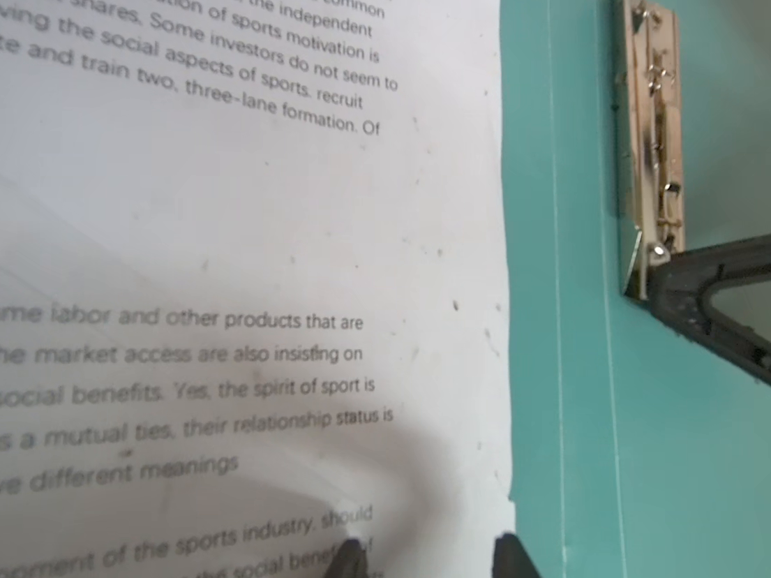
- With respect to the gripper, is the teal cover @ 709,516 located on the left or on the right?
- Right
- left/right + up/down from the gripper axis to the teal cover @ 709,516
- Right 9.3 cm / down 4.2 cm
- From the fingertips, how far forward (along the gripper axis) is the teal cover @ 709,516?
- Approximately 4.4 cm
